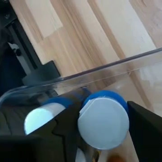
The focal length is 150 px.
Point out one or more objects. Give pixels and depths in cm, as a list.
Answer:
- white cap [103, 123]: 7.5 cm

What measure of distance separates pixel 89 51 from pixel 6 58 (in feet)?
1.674

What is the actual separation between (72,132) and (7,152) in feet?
0.141

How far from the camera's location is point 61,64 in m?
0.204

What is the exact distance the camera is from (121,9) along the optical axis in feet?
0.578

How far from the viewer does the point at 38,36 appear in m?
0.211

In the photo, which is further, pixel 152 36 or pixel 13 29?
pixel 13 29

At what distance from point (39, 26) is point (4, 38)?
1.495ft

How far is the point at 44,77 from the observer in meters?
0.204

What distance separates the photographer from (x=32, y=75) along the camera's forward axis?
0.683 ft

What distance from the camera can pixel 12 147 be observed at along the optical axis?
3.5cm

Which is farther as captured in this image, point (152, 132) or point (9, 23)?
point (9, 23)

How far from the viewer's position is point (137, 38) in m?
0.173

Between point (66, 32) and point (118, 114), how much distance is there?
0.506 ft

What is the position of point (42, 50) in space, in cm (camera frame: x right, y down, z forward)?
(-5.3, -4.4, 21.0)

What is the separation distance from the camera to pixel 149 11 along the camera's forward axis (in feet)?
0.549

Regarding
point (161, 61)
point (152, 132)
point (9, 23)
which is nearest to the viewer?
point (152, 132)

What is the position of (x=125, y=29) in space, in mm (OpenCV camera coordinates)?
(55, -63, 176)
